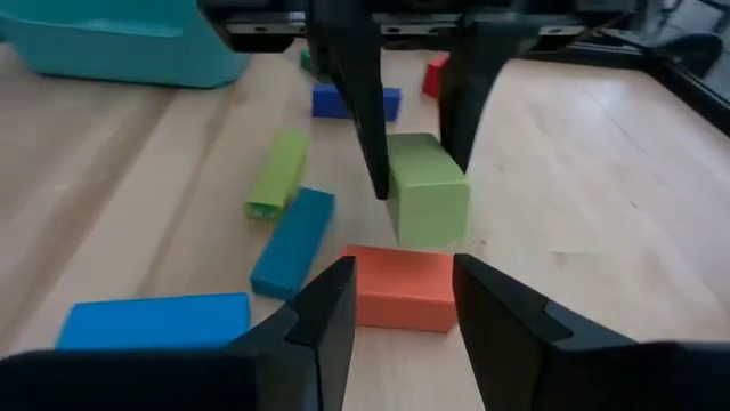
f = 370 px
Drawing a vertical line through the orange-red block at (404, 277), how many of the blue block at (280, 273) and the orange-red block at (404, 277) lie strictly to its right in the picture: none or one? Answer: none
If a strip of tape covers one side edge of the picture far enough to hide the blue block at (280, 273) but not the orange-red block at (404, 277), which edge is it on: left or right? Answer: left
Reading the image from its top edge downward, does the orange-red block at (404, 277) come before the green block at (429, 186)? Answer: no
